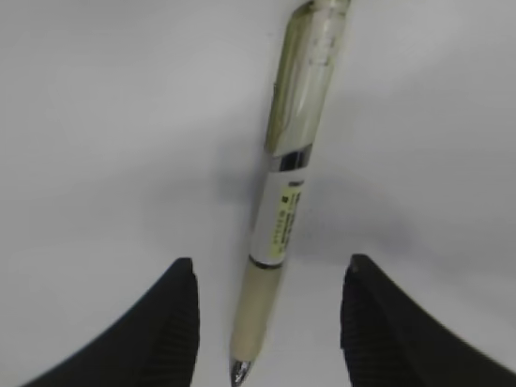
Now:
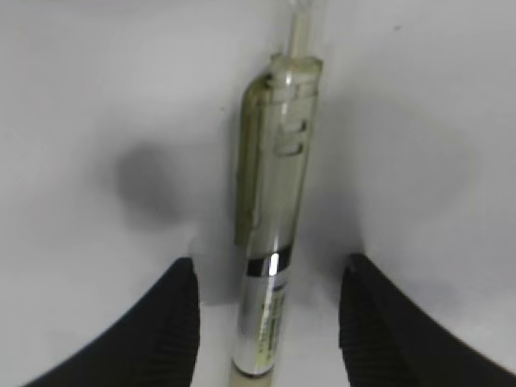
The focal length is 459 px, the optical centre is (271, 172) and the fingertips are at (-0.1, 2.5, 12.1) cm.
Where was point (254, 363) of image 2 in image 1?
[268, 253]
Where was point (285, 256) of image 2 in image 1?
[304, 157]
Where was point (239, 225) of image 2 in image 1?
[269, 135]
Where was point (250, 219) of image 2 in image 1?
[281, 122]
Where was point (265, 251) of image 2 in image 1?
[291, 147]
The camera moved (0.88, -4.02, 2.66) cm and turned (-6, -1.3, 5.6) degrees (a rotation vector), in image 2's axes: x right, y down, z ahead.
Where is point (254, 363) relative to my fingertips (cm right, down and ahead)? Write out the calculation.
Match in image 1: (268, 253)
Lens distortion: small
Corrected for the turn = (268, 253) rotated by (6, 1.3, -5.6) degrees = (284, 204)
Parallax in y = 204 - 363 = -159 px
Pixels from centre = 204 - 172 = 32 px
Depth = (focal length * move down - pixels from centre * move ahead) / parallax = (459 * (-4.02) - 32 * 2.66) / (-159) = (-1845.18 - 85.12) / (-159) = -1930.3 / (-159) = 12.1 cm
Right of the camera = (x - centre x) * depth / focal length = (254 - 271) * 12.1 / 459 = -0.4 cm
Down from the camera = (y - centre y) * depth / focal length = (363 - 172) * 12.1 / 459 = 5.0 cm
Offset = (right, down, depth) - fingertips = (-0.4, 5.0, 12.1) - (-0.1, 2.5, 12.1) = (-0.3, 2.5, 0.0) cm
If I closed now, would that point be between the fingertips? no
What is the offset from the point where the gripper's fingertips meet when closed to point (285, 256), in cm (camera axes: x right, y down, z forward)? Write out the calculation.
Match in image 1: (304, 157)
Lens distortion: small
Corrected for the turn = (304, 157) rotated by (6, 1.3, -5.6) degrees = (311, 105)
Parallax in y = 105 - 256 = -151 px
Pixels from centre = 105 - 172 = -67 px
Depth = (focal length * move down - pixels from centre * move ahead) / parallax = (459 * (-4.02) - (-67) * 2.66) / (-151) = (-1845.18 - (-178.22)) / (-151) = -1666.96 / (-151) = 11.0 cm
Right of the camera = (x - centre x) * depth / focal length = (285 - 271) * 11.0 / 459 = 0.3 cm
Down from the camera = (y - centre y) * depth / focal length = (256 - 172) * 11.0 / 459 = 2.0 cm
Offset = (right, down, depth) - fingertips = (0.3, 2.0, 11.0) - (-0.1, 2.5, 12.1) = (0.4, -0.5, -1.1) cm
If I closed now, would that point be between the fingertips? yes
